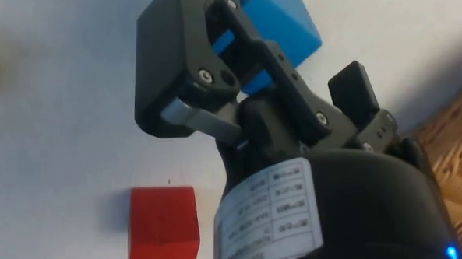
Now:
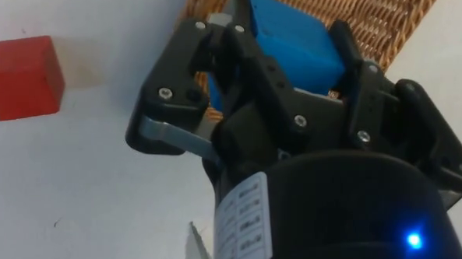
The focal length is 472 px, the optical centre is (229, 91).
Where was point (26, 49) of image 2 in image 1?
[175, 207]
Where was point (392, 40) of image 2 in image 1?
out of view
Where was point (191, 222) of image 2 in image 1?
out of view
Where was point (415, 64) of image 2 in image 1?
out of view
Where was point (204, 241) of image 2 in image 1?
out of view
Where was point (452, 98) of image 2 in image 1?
out of view
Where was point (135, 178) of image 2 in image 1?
out of view
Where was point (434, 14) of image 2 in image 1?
out of view
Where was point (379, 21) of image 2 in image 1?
out of view
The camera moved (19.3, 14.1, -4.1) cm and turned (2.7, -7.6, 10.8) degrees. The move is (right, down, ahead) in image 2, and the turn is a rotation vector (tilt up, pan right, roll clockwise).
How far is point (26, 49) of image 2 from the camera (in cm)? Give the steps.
Same point in image 1: (175, 207)
Lens distortion: small
With the camera's turn undone = (175, 207) rotated by (-2.7, 7.6, -10.8) degrees = (262, 233)
Disparity in x = 262 − 26 = 236 px
Pixels from centre = 262 − 229 = 33 px
Depth = (focal length × move right − pixels from centre × move ahead) / disparity = (472 × 19.3 − 33 × (-4.1)) / 236 = (9109.6 − (-135.3)) / 236 = 9244.9 / 236 = 39.2 cm
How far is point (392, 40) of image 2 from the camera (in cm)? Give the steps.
Same point in image 1: out of view, so can't triangulate
Estimated depth ≈ 40.2 cm
